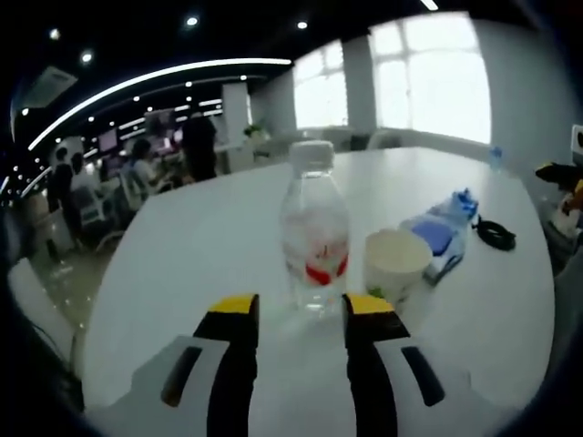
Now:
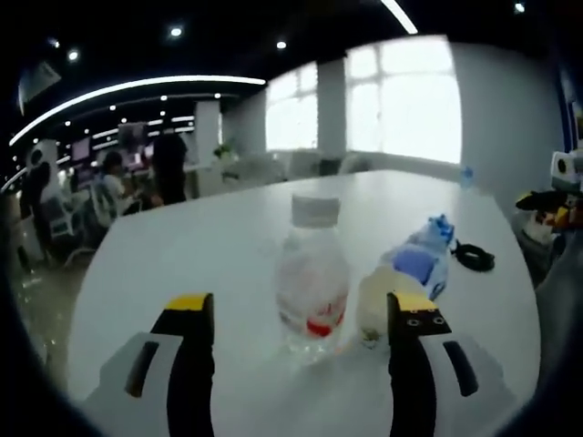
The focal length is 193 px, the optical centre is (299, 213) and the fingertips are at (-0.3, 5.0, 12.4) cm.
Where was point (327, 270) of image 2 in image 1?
[324, 214]
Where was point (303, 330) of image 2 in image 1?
[304, 275]
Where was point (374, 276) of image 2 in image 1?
[382, 235]
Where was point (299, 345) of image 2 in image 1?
[303, 297]
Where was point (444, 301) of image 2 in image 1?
[458, 274]
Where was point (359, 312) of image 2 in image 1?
[366, 270]
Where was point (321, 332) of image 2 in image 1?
[321, 280]
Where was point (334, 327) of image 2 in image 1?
[335, 276]
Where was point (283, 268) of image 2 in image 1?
[287, 215]
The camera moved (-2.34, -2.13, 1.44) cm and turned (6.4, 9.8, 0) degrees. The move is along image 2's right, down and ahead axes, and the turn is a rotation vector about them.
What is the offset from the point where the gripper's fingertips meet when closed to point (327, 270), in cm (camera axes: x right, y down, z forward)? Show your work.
In image 1: (324, 214)
Lens distortion: small
Corrected for the turn = (324, 214) rotated by (-6.4, -9.8, 0) degrees = (291, 236)
Shift in x = 291 - 327 = -36 px
Pixels from centre = 291 - 299 = -8 px
Depth = (focal length * move right - pixels from centre * move ahead) / shift = (193 * (-2.34) - (-8) * 1.44) / (-36) = (-451.62 - (-11.52)) / (-36) = -440.1 / (-36) = 12.2 cm
Right of the camera ~ 1.9 cm
Down from the camera ~ 3.8 cm
Offset = (right, down, depth) - fingertips = (1.9, 3.8, 12.2) - (-0.3, 5.0, 12.4) = (2.2, -1.2, -0.2) cm
Between the fingers? maybe
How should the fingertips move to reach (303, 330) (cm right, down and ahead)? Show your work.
In image 1: (304, 275)
Lens distortion: significant, but it mostly cancels in the depth
Corrected for the turn = (304, 275) rotated by (-6.4, -9.8, 0) degrees = (270, 301)
Shift in x = 270 - 303 = -33 px
Pixels from centre = 270 - 299 = -29 px
Depth = (focal length * move right - pixels from centre * move ahead) / shift = (193 * (-2.34) - (-29) * 1.44) / (-33) = (-451.62 - (-41.76)) / (-33) = -409.86 / (-33) = 12.4 cm
Right of the camera ~ 0.4 cm
Down from the camera ~ 8.6 cm
Offset = (right, down, depth) - fingertips = (0.4, 8.6, 12.4) - (-0.3, 5.0, 12.4) = (0.7, 3.6, 0.0) cm
Between the fingers? no
